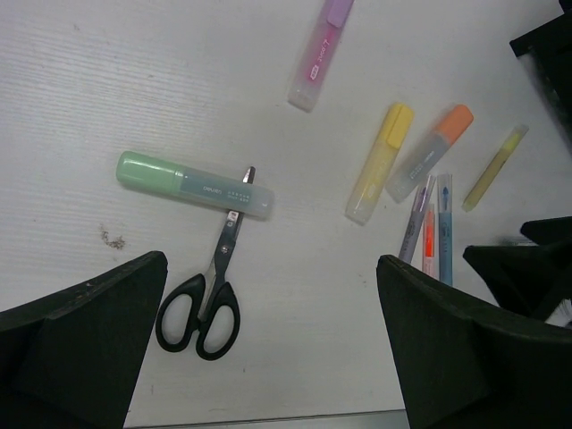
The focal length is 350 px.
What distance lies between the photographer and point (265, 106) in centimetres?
29.4

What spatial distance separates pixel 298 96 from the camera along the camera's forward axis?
0.30m

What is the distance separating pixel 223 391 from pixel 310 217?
0.529 feet

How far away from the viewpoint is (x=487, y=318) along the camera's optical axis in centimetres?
7.9

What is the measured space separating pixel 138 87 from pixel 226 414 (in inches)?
10.56

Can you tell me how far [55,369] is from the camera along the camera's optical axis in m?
0.08

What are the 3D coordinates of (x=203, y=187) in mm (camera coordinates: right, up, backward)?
(-59, 24, -261)

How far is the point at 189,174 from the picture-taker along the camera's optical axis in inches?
10.18

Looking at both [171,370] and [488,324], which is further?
[171,370]

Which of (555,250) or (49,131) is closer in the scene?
(555,250)

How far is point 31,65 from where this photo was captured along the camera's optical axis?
24.2 centimetres

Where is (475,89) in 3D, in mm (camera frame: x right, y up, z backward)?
(203, 137, -364)

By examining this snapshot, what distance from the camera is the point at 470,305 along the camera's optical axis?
0.09 metres

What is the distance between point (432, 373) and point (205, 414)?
239 mm

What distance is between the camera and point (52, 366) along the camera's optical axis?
0.08 meters

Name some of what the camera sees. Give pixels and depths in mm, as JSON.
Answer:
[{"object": "green highlighter", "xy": [194, 185], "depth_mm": 259}, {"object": "black-handled scissors", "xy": [210, 290], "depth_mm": 276}]

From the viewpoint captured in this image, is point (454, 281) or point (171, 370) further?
point (454, 281)

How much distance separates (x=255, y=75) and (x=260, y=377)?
25.3cm
